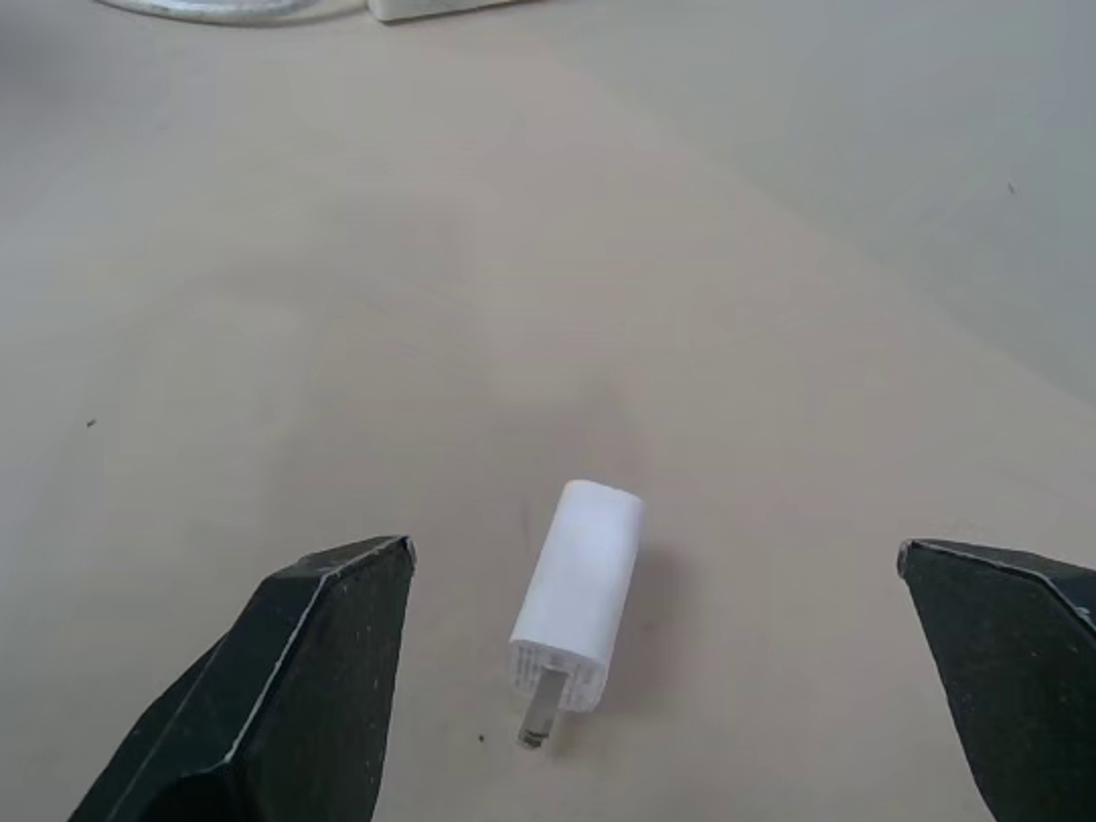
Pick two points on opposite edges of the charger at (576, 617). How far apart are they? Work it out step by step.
Real size: about 1.9 cm
Edge pixels: (524, 604), (616, 627)
Size in the image = sqrt((616 - 524)^2 + (627 - 604)^2) = 95 px
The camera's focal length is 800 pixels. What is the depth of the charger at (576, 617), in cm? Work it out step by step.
Distance = focal length * real size / size in the image = 800 * 1.9 / 95 = 16.0 cm
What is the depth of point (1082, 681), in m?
0.07
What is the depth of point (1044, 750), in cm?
7.4
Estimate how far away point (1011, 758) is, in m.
0.08
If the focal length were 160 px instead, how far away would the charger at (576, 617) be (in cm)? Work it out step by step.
Distance = focal length * real size / size in the image = 160 * 1.9 / 95 = 3.2 cm
